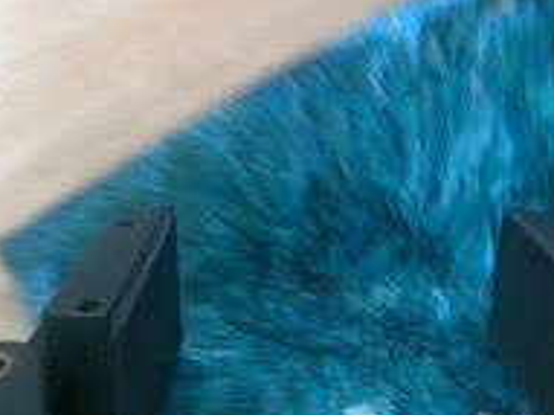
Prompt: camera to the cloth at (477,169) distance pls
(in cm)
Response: 12.9 centimetres.

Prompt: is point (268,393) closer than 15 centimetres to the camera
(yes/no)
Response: Yes.

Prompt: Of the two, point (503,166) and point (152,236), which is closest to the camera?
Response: Point (152,236).

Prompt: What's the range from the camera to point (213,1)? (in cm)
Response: 18.1 centimetres.

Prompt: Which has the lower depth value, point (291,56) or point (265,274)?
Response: Point (265,274).

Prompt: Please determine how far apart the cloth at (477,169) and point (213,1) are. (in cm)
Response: 9.4 centimetres.

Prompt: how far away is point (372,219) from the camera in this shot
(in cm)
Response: 12.7 centimetres.

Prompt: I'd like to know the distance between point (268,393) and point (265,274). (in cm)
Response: 2.9 centimetres.

